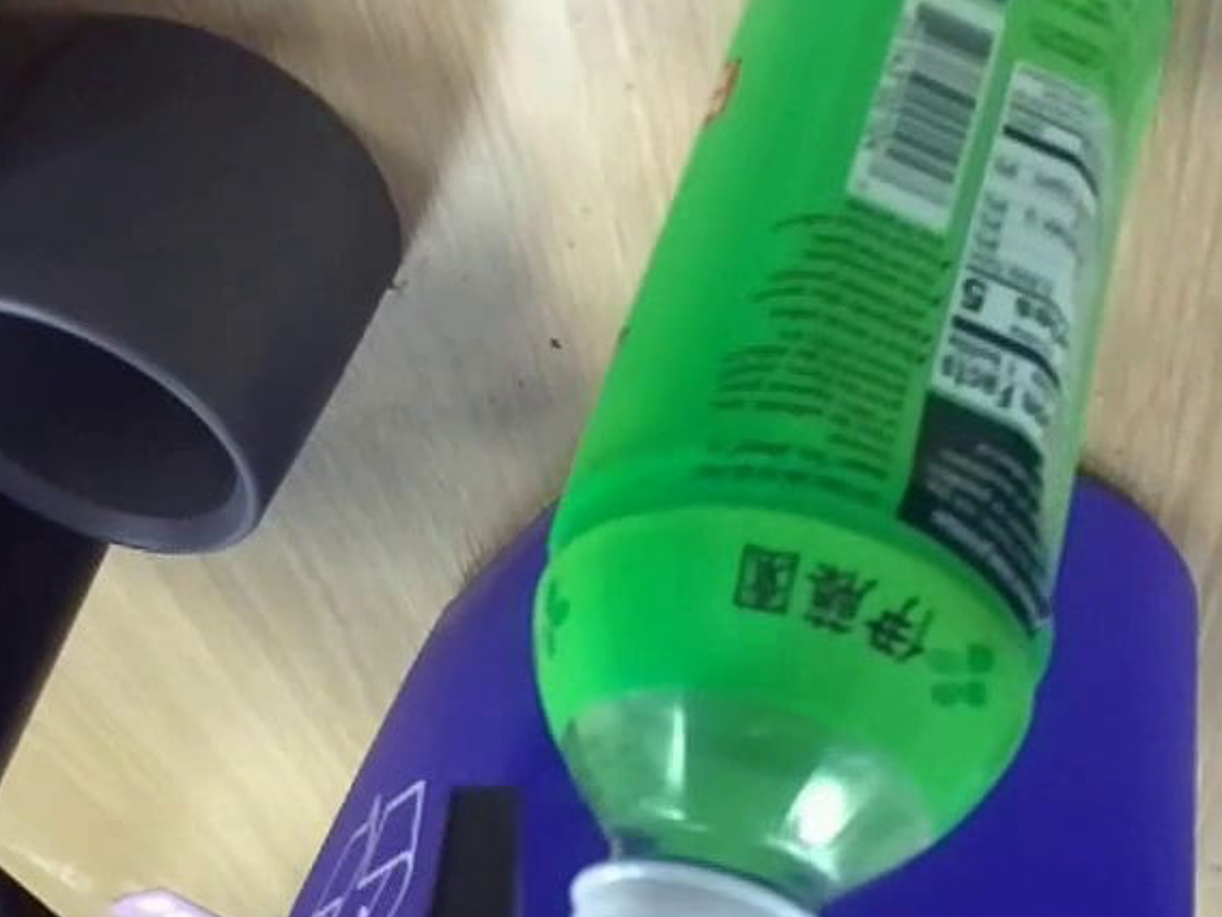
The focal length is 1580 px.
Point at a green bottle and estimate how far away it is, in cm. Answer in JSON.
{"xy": [810, 517], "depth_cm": 17.9}
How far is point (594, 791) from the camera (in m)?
0.19
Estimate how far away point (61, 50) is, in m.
0.34
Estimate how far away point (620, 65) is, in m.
0.31
